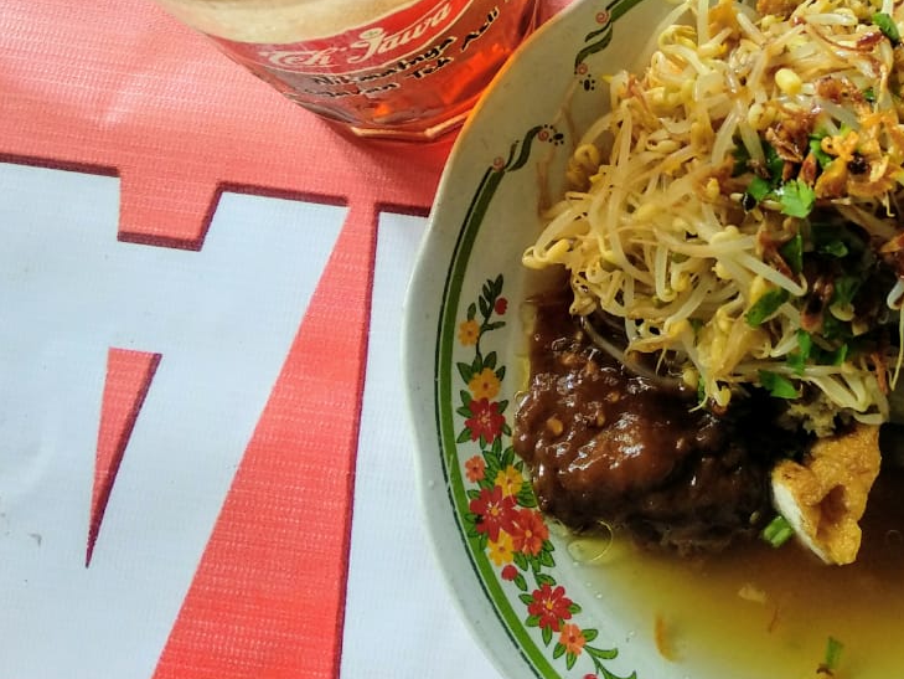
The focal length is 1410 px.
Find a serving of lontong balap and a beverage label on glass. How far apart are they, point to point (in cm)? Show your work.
Serving of lontong balap: at (833, 256), depth: about 27.3 cm
Beverage label on glass: at (387, 37), depth: about 26.0 cm
Difference across the image: about 9.4 cm
Depth difference = 27.3 - 26.0 = 1.3 cm
Distance = sqrt(difference across the image^2 + depth difference^2) = sqrt(9.4^2 + 1.3^2) = 9.5 cm
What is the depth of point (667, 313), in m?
0.291
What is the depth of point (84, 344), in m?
0.326
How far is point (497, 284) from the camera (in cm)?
29.7
